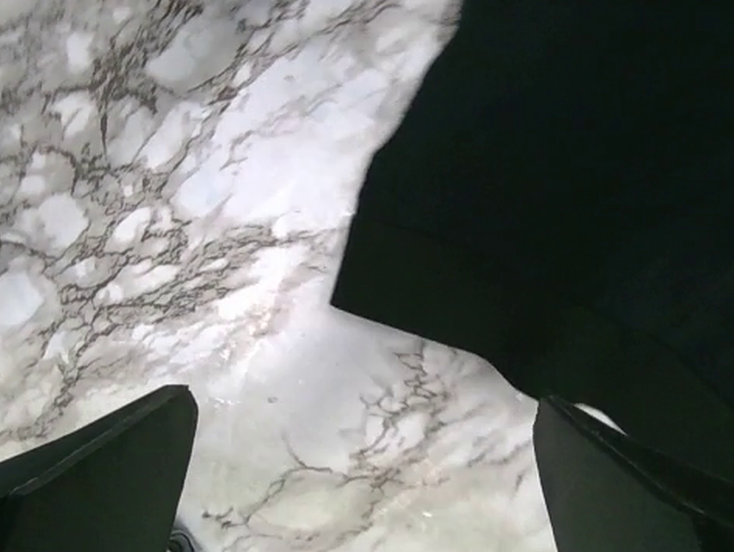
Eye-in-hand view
For someone looking through this camera's viewfinder, is the black fabric garment seen at (615, 193) on their left or right? Answer: right
Which way, right or left, should you tell someone standing behind the camera and facing the same way to turn so the black fabric garment seen at (615, 193) is straight ahead? Answer: right
